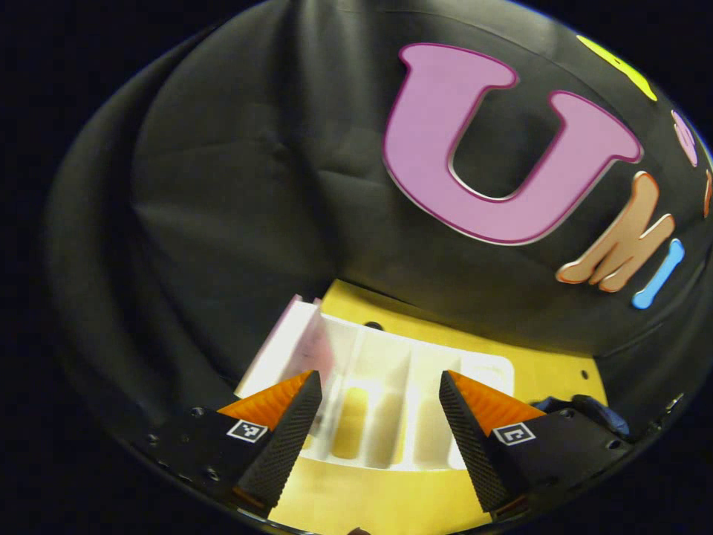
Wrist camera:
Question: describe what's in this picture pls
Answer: A wide-angle gripper view shows two black and orange fingers over a white divided plastic piece on a yellow surface, with black material behind it carrying colourful letters.

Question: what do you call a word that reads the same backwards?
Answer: It's called a palindrome.

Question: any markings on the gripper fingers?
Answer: Each finger has a small square black-and-white marker that looks like a fiducial tag.

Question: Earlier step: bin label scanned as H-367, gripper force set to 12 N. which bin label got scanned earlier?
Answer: The scanned bin label was H-367.

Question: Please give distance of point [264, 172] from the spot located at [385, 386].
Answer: 487 mm

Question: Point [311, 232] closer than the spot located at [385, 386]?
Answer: no

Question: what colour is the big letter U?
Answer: Pinkish purple

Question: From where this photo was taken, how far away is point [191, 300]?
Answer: I'd estimate 402 mm.

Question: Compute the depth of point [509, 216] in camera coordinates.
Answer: It's roughly 294 mm from the lens.

